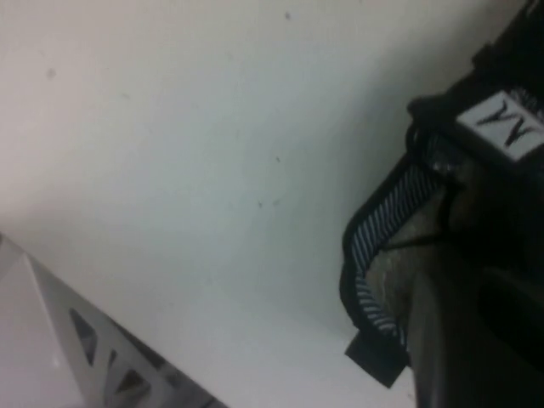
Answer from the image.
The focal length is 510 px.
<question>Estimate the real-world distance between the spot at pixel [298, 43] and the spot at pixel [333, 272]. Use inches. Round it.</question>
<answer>6 in.</answer>
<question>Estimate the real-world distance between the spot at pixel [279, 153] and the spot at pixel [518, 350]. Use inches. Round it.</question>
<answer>10 in.</answer>
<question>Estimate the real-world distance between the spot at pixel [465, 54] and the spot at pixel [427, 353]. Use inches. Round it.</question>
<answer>10 in.</answer>
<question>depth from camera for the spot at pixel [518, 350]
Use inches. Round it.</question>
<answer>4 in.</answer>
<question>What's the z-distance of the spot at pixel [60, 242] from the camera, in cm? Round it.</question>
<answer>40 cm.</answer>
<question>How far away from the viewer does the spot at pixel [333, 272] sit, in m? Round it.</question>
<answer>0.31 m.</answer>
